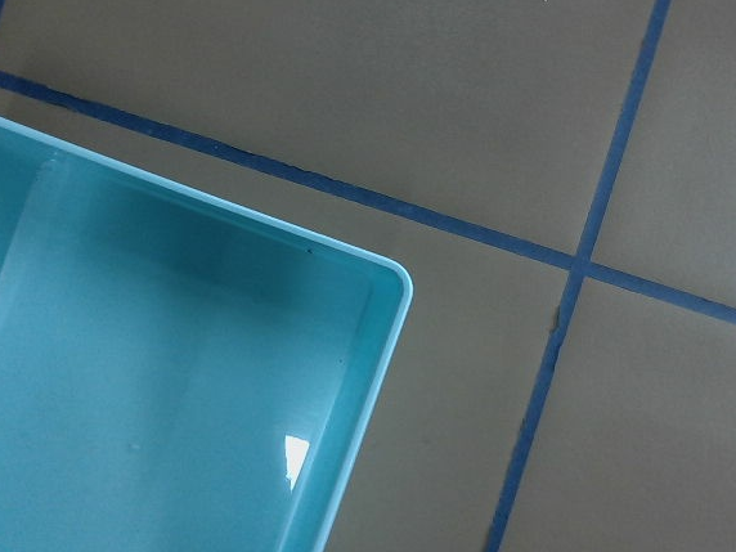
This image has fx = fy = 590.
What's the depth to the surface at x=616, y=417?
1) 28.4 cm
2) 39.9 cm
2)
Tell me how far into the scene the surface at x=369, y=512 sits, measured from the camera.
1) 39.4 cm
2) 24.1 cm
3) 64.4 cm
4) 14.7 cm
1)
please estimate depth for the surface at x=472, y=489
1) 23.8 cm
2) 8.5 cm
3) 14.2 cm
4) 39.7 cm
4)
What's the depth of the surface at x=447, y=66 in this frame?
1) 38.7 cm
2) 18.8 cm
1)
Tell me the distance from the camera to the surface at x=174, y=475.
1) 23.3 cm
2) 38.2 cm
2)
Guess how far the surface at x=40, y=192 is from the lens.
1) 37.2 cm
2) 58.0 cm
3) 15.3 cm
4) 23.8 cm
1)
Quick one: depth of the surface at x=191, y=207?
1) 75.8 cm
2) 37.9 cm
2)
